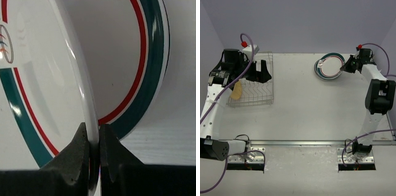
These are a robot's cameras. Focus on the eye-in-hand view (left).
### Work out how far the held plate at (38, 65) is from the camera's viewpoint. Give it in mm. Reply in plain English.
208 mm, roughly.

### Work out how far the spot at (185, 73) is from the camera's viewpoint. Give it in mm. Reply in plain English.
217 mm, roughly.

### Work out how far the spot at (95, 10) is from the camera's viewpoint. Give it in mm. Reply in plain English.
226 mm, roughly.

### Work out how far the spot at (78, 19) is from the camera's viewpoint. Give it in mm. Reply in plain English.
236 mm, roughly.

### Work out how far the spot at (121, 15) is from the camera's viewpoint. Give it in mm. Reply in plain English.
211 mm, roughly.

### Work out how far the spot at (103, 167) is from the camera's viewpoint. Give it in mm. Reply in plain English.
82 mm, roughly.

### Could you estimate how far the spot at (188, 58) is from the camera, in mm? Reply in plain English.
Depth: 213 mm.

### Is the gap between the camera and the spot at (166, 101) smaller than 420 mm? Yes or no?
yes

